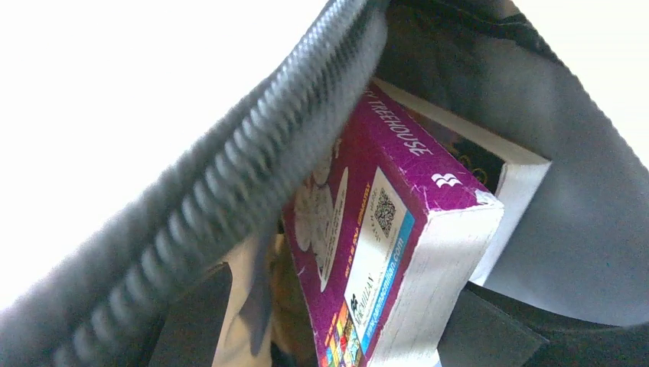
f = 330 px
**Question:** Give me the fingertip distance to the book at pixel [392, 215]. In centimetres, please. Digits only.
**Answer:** 5.9

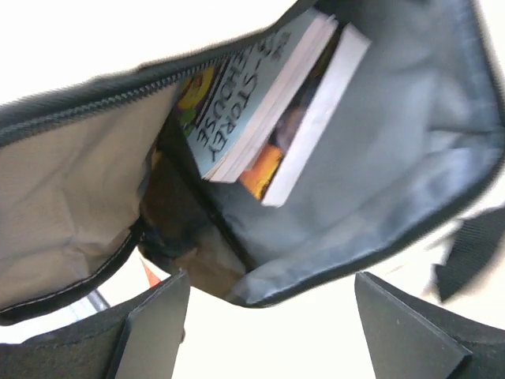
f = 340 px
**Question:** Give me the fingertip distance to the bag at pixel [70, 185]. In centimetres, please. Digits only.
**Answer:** 11.8

